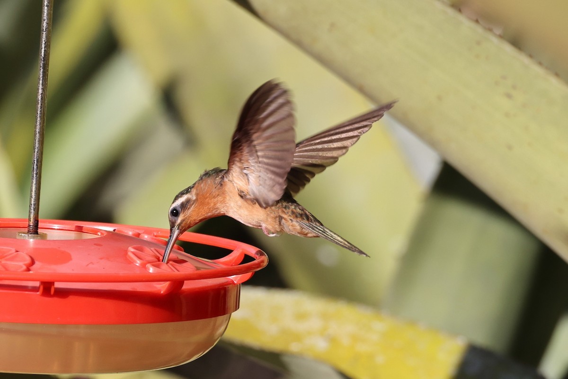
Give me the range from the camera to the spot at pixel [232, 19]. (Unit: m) 0.594
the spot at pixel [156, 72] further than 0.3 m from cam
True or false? true
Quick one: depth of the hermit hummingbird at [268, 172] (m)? 0.431
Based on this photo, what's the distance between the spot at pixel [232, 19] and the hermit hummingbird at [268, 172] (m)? 0.188
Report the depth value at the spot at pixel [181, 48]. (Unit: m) 0.602
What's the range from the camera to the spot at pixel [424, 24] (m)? 0.379
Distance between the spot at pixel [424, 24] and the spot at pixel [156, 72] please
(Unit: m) 0.257
